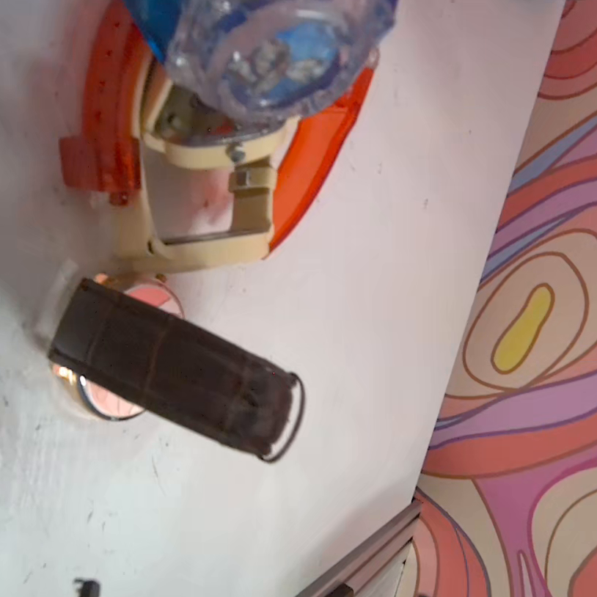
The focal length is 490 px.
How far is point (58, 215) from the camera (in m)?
0.119
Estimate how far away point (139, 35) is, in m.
0.103
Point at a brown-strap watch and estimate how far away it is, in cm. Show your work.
Position in the image: (171, 370)
Edges: (158, 416), (200, 327)
Size in pixels = √((200 - 158)² + (416 - 327)²) = 98 px
Real size ≈ 1.9 cm
Distance from the camera = focal length · real size / size in pixels = 490 · 1.9 / 98 = 9.5 cm
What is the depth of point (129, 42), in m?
0.105
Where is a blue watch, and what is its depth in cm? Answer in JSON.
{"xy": [273, 50], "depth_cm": 9.4}
